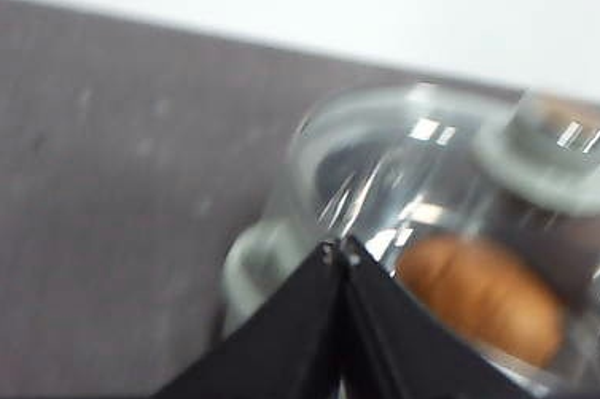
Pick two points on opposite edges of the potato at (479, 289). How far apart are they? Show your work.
Physical size ≈ 9.5 cm
Opposite edges: (417, 242), (557, 350)
Apparent size = √((557 - 417)² + (350 - 242)²) = 177 px
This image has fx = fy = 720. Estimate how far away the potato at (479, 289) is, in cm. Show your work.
Distance from the camera = focal length · physical size / apparent size = 720 · 9.5 / 177 = 38.6 cm
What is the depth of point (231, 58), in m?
0.767
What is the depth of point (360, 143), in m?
0.404
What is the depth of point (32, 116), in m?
0.554
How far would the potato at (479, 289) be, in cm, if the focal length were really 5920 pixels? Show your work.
Distance from the camera = focal length · physical size / apparent size = 5920 · 9.5 / 177 = 317.7 cm
